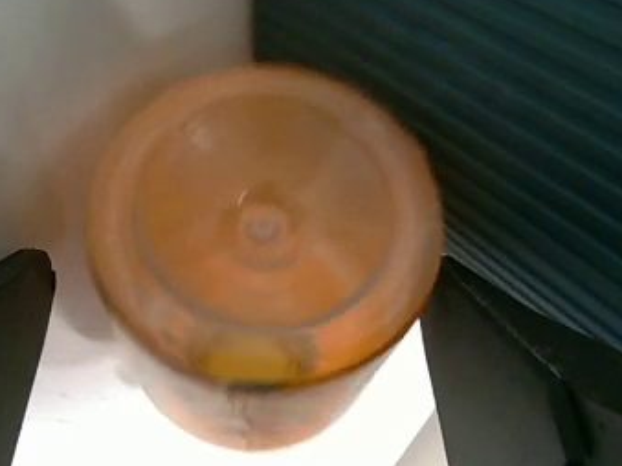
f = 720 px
Query: Give the straight-line distance between the orange bottle and the tool tip.
Result: 2.8 cm in a straight line.
